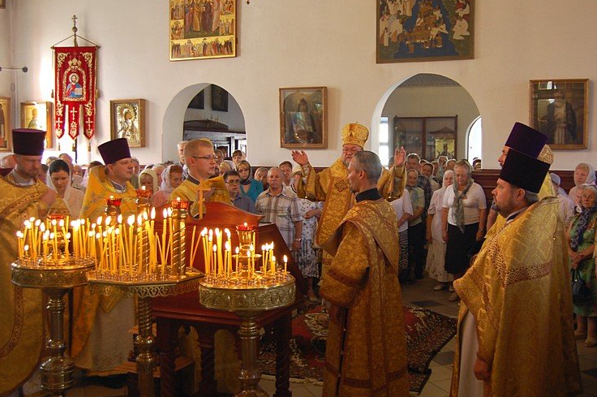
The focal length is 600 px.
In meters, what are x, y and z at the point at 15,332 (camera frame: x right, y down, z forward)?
(-2.00, 0.95, 4.38)

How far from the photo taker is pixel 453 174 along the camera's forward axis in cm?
833

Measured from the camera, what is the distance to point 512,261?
3016 mm

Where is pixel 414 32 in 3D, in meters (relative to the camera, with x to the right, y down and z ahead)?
(2.07, -2.95, 10.45)

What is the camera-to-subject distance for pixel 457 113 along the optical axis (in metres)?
19.2

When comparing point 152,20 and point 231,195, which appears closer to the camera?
point 231,195

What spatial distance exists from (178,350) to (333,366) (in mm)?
1240

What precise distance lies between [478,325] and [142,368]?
1.75 meters

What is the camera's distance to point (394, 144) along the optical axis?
65.5 ft

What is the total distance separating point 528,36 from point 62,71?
378 inches

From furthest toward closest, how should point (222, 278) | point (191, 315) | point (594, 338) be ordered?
1. point (594, 338)
2. point (191, 315)
3. point (222, 278)

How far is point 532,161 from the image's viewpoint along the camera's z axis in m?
3.02

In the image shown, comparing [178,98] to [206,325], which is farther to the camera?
[178,98]

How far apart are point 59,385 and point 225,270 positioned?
1.21m

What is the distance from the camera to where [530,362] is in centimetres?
303

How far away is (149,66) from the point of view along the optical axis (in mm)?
12667

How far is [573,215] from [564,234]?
217 cm

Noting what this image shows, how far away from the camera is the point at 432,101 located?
19.4m

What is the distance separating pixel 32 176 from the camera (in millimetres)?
4541

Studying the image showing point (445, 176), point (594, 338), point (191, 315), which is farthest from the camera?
point (445, 176)

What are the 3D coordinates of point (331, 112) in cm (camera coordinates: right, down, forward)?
(63, -163, 1125)

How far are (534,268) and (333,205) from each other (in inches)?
83.0

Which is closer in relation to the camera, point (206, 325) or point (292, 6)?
point (206, 325)
